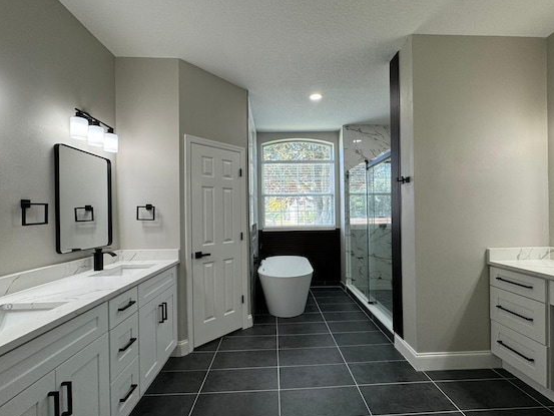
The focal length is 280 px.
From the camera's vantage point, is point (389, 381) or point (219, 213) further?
point (219, 213)

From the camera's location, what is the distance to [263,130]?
4.86 m

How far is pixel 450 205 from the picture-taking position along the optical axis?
86.7 inches

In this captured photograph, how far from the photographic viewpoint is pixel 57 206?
6.12 ft

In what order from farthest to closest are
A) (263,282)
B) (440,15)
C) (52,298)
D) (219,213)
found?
(263,282), (219,213), (440,15), (52,298)

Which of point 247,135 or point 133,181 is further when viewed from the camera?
point 247,135

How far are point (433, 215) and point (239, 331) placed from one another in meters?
2.25

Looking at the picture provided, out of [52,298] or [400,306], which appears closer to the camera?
[52,298]

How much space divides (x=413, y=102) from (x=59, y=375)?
2694 mm

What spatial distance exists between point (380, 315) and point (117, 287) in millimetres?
2705

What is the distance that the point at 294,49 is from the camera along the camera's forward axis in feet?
8.07

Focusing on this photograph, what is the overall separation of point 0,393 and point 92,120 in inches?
72.3

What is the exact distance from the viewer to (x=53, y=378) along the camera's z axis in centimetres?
107

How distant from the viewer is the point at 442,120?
7.27ft

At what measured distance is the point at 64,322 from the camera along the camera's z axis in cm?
113

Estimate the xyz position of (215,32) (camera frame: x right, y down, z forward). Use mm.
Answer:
(-475, -1375, 2235)

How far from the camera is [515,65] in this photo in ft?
7.36

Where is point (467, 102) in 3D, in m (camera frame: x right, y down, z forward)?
(1.54, -0.85, 2.22)

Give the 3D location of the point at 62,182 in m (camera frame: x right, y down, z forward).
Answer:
(-1.42, -0.16, 1.91)

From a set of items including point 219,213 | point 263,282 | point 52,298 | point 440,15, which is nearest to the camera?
point 52,298

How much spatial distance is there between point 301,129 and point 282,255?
7.14ft

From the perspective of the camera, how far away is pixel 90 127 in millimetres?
2095

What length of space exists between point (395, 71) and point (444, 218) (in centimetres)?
140
